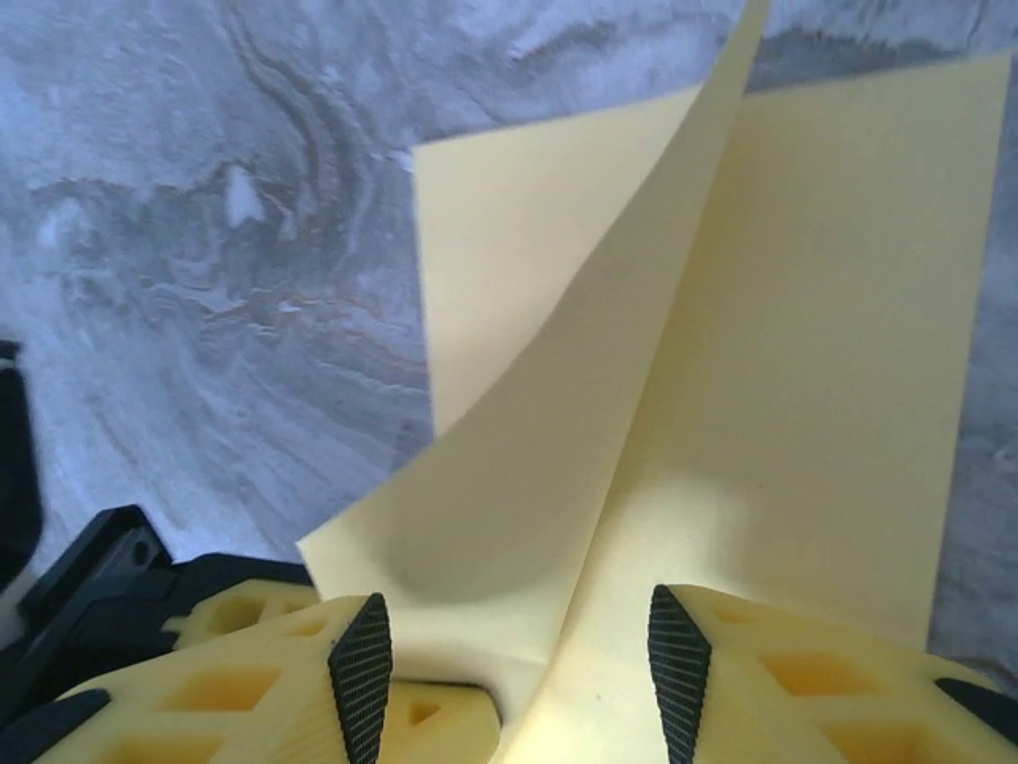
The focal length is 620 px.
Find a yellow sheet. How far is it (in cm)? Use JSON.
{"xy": [783, 476], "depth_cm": 9.1}
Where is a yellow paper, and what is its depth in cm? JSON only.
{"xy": [471, 541], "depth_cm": 11.8}
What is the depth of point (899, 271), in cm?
7.7
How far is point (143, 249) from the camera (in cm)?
24.3
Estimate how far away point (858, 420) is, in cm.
8.3
